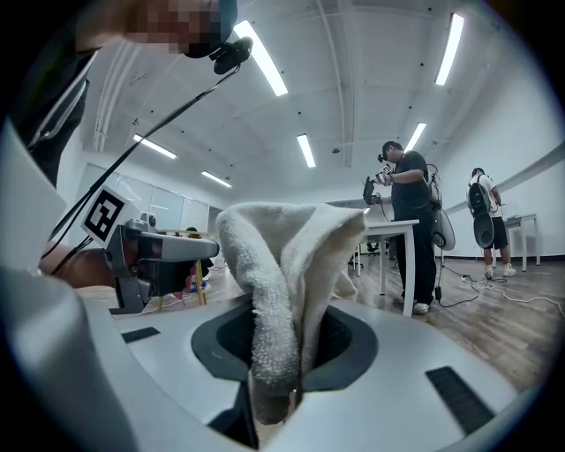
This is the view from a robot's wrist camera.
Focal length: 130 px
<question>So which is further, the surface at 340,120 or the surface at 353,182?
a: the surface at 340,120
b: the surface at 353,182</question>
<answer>b</answer>
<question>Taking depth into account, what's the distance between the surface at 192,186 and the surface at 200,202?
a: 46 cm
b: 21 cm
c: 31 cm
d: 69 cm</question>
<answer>d</answer>
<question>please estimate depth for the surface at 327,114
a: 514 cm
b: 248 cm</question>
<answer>b</answer>
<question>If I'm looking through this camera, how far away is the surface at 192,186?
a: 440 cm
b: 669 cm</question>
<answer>a</answer>
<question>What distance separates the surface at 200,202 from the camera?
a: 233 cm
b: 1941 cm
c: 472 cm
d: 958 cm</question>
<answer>c</answer>
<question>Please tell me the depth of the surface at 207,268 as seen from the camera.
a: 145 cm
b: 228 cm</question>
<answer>b</answer>
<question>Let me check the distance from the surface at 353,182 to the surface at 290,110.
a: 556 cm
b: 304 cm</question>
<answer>b</answer>
